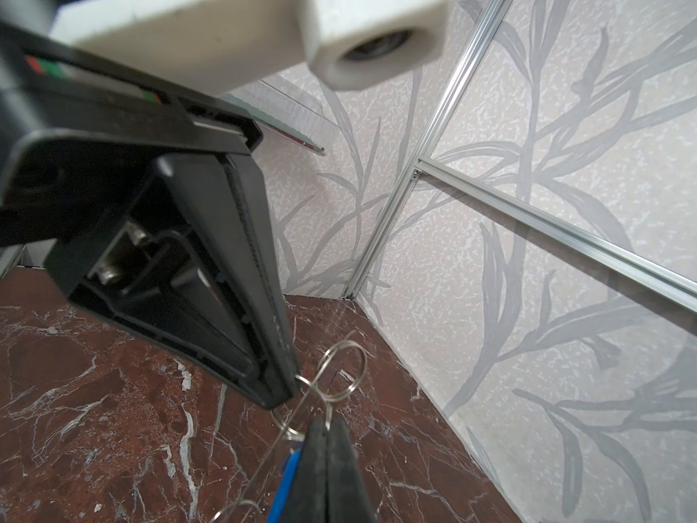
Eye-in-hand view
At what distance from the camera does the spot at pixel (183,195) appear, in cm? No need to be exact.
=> 7 centimeters
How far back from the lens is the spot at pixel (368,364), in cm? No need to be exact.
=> 63 centimeters
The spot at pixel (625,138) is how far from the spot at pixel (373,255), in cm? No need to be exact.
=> 54 centimeters
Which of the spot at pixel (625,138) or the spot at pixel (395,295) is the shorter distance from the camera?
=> the spot at pixel (625,138)
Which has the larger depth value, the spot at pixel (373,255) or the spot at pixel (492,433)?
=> the spot at pixel (373,255)
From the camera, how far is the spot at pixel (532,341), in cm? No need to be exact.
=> 55 centimeters
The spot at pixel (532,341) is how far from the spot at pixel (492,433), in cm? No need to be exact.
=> 18 centimeters
